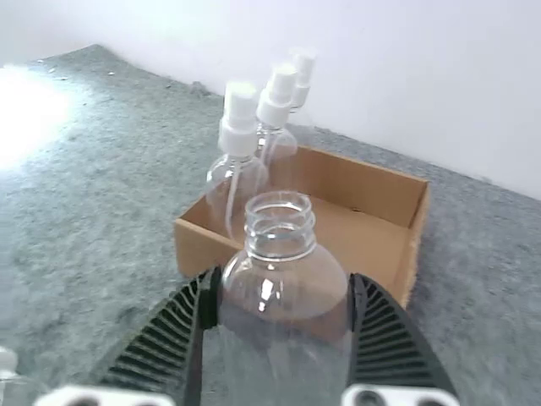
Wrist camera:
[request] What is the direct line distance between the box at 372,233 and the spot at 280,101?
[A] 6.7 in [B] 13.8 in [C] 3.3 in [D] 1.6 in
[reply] [A]
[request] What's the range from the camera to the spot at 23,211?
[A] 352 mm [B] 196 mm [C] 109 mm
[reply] [A]
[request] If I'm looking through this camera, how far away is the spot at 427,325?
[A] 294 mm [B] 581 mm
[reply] [A]
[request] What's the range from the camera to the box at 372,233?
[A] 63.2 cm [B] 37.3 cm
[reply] [B]
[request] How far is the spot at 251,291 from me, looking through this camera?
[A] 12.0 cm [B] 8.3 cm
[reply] [A]
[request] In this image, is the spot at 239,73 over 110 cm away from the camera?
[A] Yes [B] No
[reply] [B]
